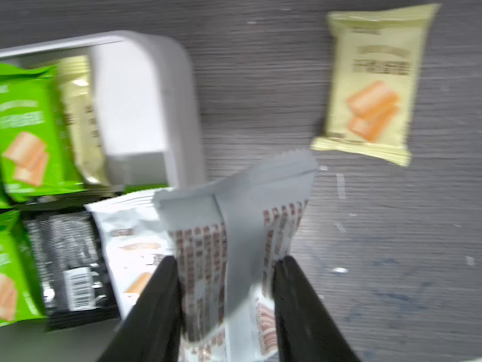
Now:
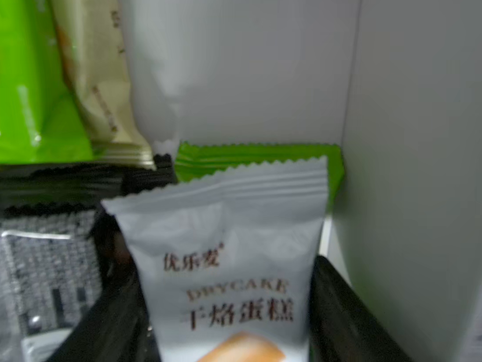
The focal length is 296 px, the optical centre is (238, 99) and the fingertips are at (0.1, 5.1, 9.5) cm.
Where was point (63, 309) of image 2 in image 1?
[80, 256]
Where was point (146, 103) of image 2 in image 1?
[111, 167]
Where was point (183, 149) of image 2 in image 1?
[126, 188]
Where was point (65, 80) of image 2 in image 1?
[72, 160]
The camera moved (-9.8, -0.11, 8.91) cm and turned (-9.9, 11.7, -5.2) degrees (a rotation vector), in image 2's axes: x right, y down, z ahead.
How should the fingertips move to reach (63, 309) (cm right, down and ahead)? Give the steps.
Same point in image 1: (80, 256)
Lens distortion: small, but non-square pixels can throw off triangulation
Depth ~ 7.6 cm
Right of the camera ~ -4.5 cm
Down from the camera ~ 5.0 cm
From the fingertips = (right, down, depth) - fingertips = (-4.5, 5.0, 7.6) - (0.1, 5.1, 9.5) = (-4.6, -0.1, -1.9) cm
Between the fingers? maybe
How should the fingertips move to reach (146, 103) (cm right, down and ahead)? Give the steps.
Same point in image 1: (111, 167)
Lens distortion: small
With the camera's turn undone = (111, 167) rotated by (9.9, -11.7, 5.2) degrees = (31, 104)
Parallax in x = 31 - 146 = -115 px
Pixels from centre = 31 - 238 = -207 px
Depth = (focal length * move right - pixels from centre * move ahead) / parallax = (296 * (-9.8) - (-207) * 8.91) / (-115) = (-2900.8 - (-1844.37)) / (-115) = -1056.43 / (-115) = 9.2 cm
Right of the camera = (x - centre x) * depth / focal length = (146 - 238) * 9.2 / 296 = -2.9 cm
Down from the camera = (y - centre y) * depth / focal length = (103 - 99) * 9.2 / 296 = 0.1 cm
From the fingertips = (right, down, depth) - fingertips = (-2.9, 0.1, 9.2) - (0.1, 5.1, 9.5) = (-3.0, -5.0, -0.3) cm
Between the fingers? no
